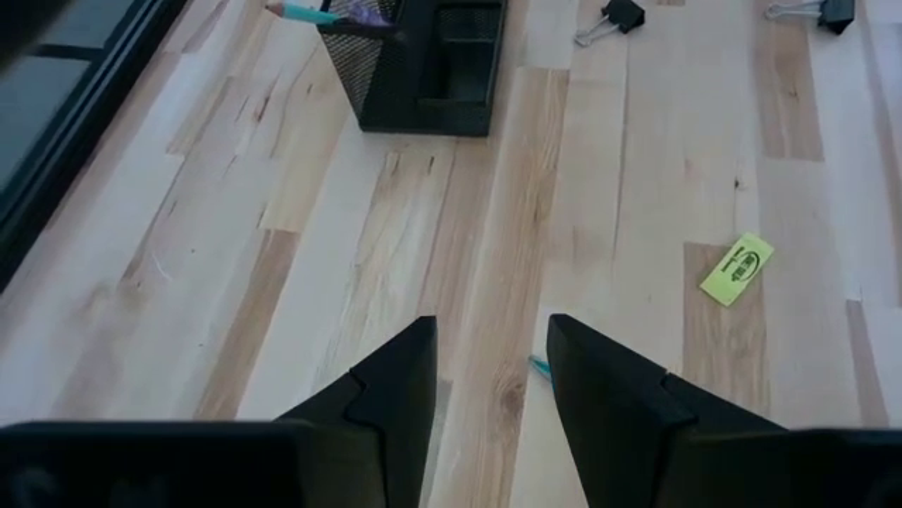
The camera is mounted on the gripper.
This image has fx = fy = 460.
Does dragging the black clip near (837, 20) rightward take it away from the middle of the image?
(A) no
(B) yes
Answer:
B
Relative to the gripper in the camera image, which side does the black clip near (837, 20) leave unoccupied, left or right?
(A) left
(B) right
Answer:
A
